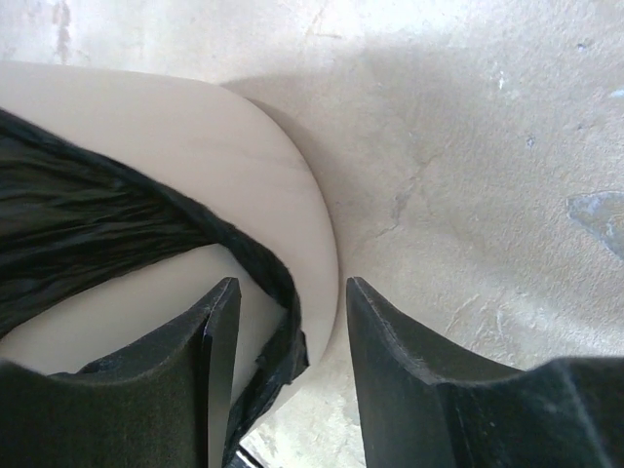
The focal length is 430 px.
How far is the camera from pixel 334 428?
0.845 ft

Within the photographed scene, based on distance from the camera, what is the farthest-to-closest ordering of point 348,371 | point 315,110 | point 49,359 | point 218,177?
point 348,371 → point 315,110 → point 218,177 → point 49,359

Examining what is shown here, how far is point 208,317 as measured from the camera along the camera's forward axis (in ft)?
0.337

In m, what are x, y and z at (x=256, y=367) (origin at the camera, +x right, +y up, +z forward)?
(-0.024, -0.057, 0.181)

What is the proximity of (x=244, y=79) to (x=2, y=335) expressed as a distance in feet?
0.595

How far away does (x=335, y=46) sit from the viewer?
198mm

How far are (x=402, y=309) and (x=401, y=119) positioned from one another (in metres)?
0.088

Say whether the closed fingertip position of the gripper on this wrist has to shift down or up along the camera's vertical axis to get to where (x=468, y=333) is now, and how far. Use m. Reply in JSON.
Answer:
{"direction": "down", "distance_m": 0.026}

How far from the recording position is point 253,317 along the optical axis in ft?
0.580

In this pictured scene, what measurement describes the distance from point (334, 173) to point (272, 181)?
1.38 inches

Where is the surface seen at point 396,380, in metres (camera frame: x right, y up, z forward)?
(0.015, -0.027, 0.077)

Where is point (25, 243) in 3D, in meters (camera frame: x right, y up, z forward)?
(-0.084, -0.003, 0.119)

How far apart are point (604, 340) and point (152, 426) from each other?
155 mm

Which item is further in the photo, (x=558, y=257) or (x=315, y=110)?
(x=315, y=110)

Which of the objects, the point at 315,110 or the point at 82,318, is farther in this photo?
the point at 315,110

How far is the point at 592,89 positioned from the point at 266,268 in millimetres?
131

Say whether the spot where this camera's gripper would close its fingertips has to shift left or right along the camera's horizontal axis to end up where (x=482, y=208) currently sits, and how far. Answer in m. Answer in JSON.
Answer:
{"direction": "right", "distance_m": 0.074}

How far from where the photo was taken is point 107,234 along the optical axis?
13.6 cm

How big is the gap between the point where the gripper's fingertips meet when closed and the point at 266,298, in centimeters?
3.8

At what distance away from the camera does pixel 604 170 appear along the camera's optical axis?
140 millimetres

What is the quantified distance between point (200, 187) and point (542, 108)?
127 mm

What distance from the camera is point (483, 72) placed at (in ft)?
0.519

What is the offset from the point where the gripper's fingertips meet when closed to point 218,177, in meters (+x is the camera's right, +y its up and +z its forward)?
(-0.032, 0.041, 0.025)

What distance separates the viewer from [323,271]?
0.212 m

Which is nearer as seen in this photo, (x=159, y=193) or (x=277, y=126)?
(x=159, y=193)

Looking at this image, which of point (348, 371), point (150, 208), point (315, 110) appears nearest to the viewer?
point (150, 208)

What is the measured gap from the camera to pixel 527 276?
16.3cm
